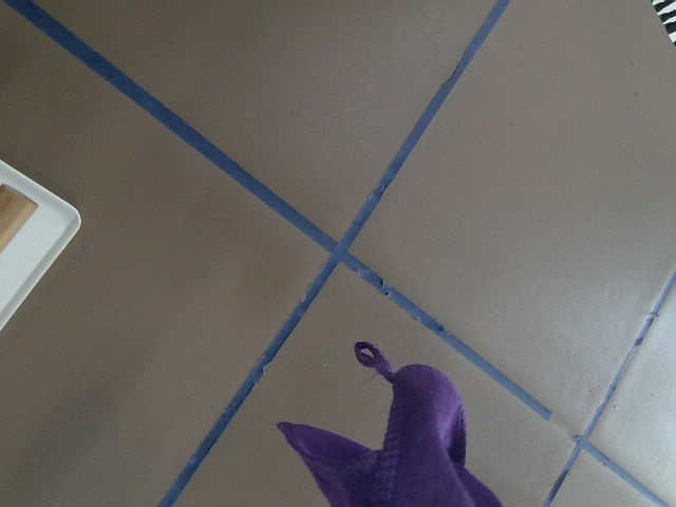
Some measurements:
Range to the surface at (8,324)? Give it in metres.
0.292 metres
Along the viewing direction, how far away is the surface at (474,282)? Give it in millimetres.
452 millimetres
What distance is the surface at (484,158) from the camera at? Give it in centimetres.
43.4 centimetres
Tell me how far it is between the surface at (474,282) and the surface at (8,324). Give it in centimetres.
36.0 centimetres
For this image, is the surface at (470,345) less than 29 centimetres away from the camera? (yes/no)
No
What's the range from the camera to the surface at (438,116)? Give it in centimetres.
40.6 centimetres
